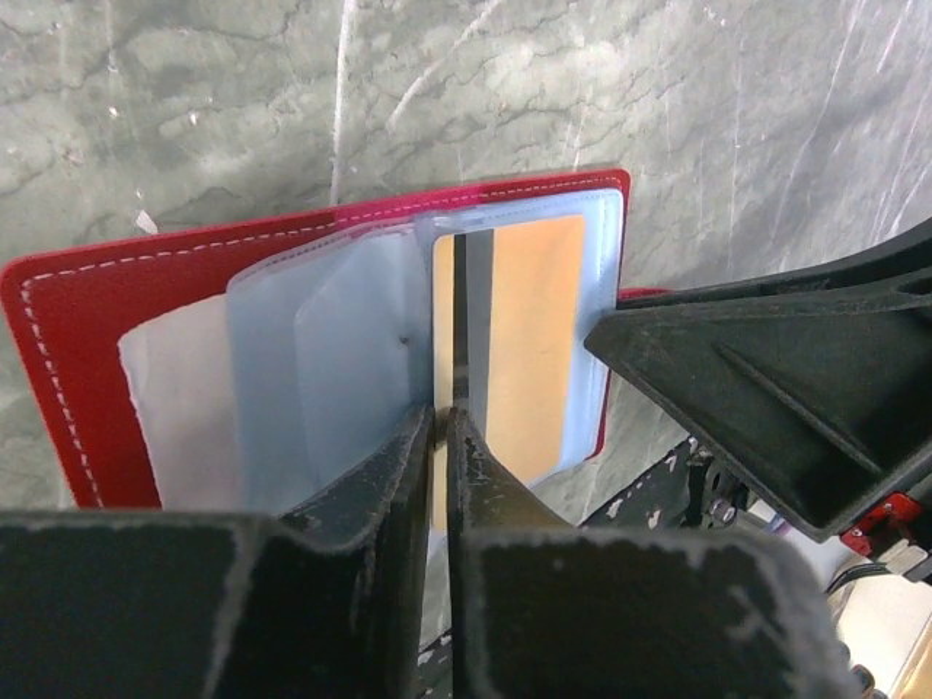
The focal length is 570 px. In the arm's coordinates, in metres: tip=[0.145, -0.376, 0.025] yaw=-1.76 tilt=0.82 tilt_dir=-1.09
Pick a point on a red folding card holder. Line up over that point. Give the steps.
Red folding card holder: pixel (76, 299)
Going straight down, the gripper lands at: (436, 405)
Gap right in the picture ≈ -0.075 m
Gap up in the picture ≈ 0.047 m
Picture right, in the arm's axes = (cos(yaw), sin(yaw)) = (cos(-1.76), sin(-1.76)) = (-0.188, -0.982)
Picture up, in the arm's axes = (-sin(yaw), cos(yaw)) = (0.982, -0.188)
Move = gap right · picture right + gap up · picture up = -0.075 · (-0.188, -0.982) + 0.047 · (0.982, -0.188) = (0.060, 0.065) m
New position = tip + move = (0.145, -0.376) + (0.060, 0.065) = (0.205, -0.311) m
Distance to move = √(0.060² + 0.065²) = 0.088 m
Lined up before moving (within 0.02 m)? 0.088 ≥ 0.02, so no
